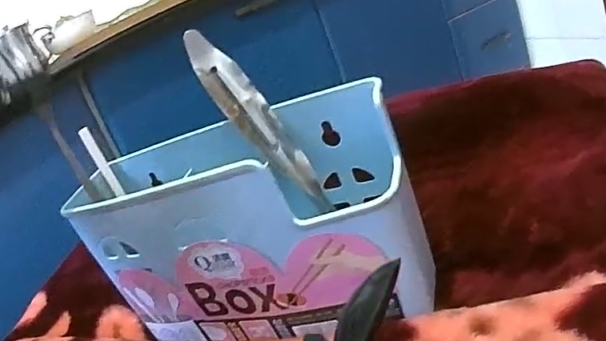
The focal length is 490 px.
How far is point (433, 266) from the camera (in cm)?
28.1
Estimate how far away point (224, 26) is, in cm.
79.6
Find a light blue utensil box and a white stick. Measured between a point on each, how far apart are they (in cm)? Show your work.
Light blue utensil box: pixel (213, 247), depth ≈ 23.7 cm
White stick: pixel (89, 142), depth ≈ 29.0 cm
Offset across the image ≈ 11.9 cm
Depth offset = 29.0 − 23.7 = 5.3 cm
Total distance = √(offset across the image² + depth offset²) = √(11.9² + 5.3²) = 13.0 cm
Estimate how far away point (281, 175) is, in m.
0.256
